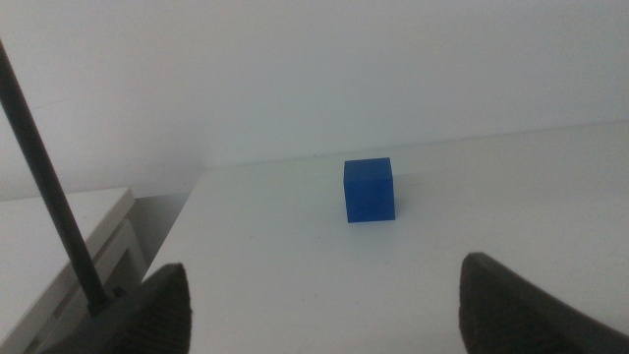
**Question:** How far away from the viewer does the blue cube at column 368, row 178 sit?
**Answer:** 449 millimeters

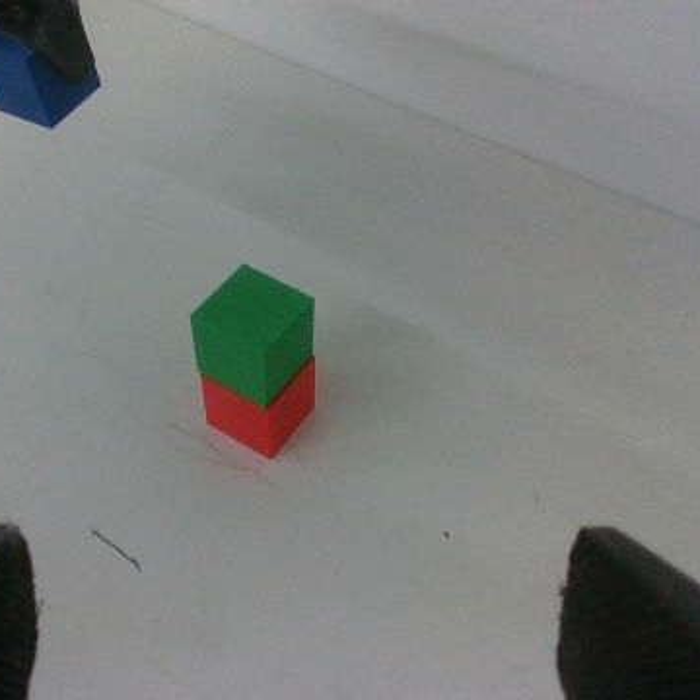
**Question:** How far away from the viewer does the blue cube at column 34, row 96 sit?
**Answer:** 495 millimeters

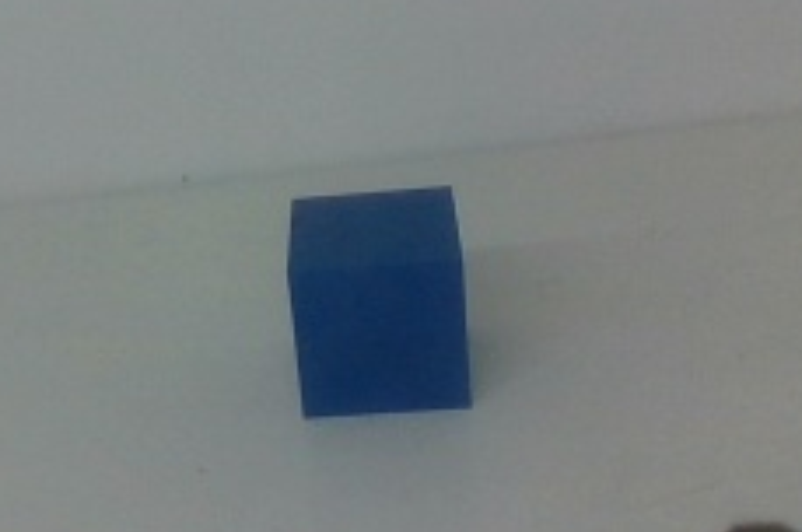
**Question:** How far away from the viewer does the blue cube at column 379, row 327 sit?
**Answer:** 461 millimeters

